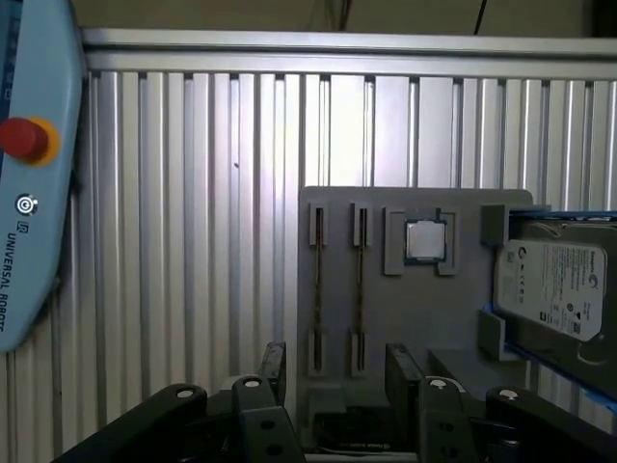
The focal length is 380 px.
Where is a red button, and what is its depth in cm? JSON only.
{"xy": [24, 140], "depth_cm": 27.3}
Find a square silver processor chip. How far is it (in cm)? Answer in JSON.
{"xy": [425, 235], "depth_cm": 32.3}
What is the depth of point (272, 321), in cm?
34.1
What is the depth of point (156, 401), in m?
0.096
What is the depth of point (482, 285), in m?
0.337
